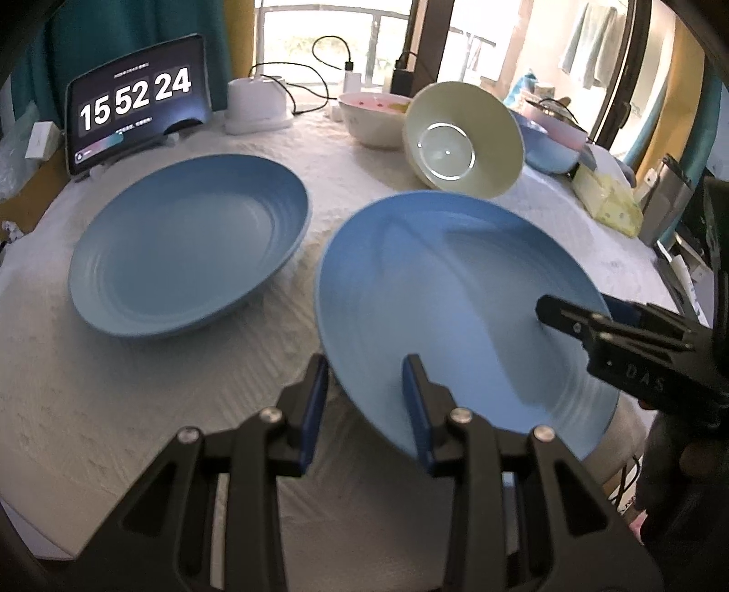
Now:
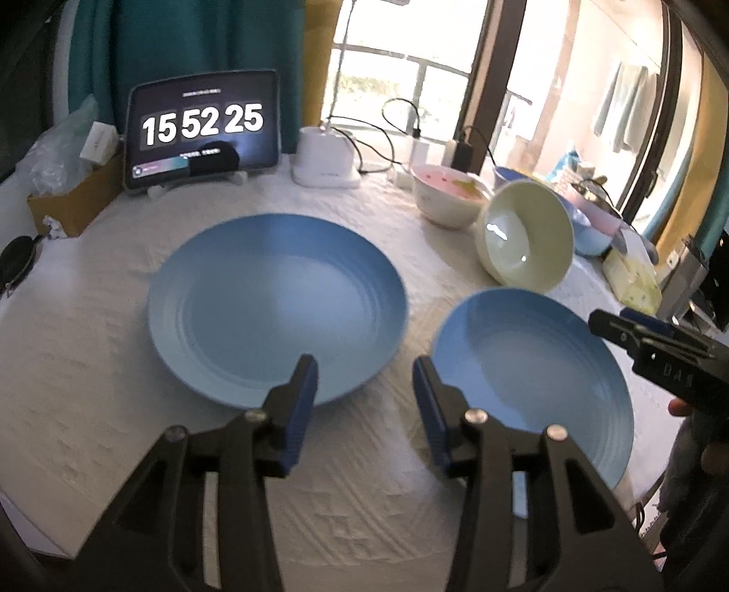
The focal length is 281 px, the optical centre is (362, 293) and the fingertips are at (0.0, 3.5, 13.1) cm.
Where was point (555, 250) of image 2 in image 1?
[503, 156]
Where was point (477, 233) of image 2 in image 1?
[405, 143]
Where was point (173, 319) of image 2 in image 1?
[91, 275]
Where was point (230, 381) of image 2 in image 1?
[147, 322]
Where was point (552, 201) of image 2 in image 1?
[492, 103]
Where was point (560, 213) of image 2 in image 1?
[504, 116]
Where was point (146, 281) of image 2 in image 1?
[73, 250]
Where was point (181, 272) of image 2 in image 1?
[102, 231]
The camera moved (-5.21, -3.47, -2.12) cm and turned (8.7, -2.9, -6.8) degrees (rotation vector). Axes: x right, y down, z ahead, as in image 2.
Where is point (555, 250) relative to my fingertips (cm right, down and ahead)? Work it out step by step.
Match in image 1: (503, 156)
Lens distortion: too large to triangulate
Depth ≈ 25.8 cm
Right of the camera ≈ 21.7 cm
Down from the camera ≈ -4.9 cm
From the fingertips = (right, down, depth) - fingertips = (21.7, -4.9, 25.8) - (0.0, 3.5, 13.1) = (21.7, -8.4, 12.7) cm
Would closing now pinch that exact spot? no
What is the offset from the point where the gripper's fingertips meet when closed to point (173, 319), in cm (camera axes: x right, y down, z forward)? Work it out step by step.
Match in image 1: (91, 275)
Lens distortion: too large to triangulate
Depth ≈ 16.4 cm
Right of the camera ≈ -13.3 cm
Down from the camera ≈ 1.8 cm
From the fingertips = (right, down, depth) - fingertips = (-13.3, 1.8, 16.4) - (0.0, 3.5, 13.1) = (-13.3, -1.7, 3.3) cm
Would closing now pinch that exact spot? no
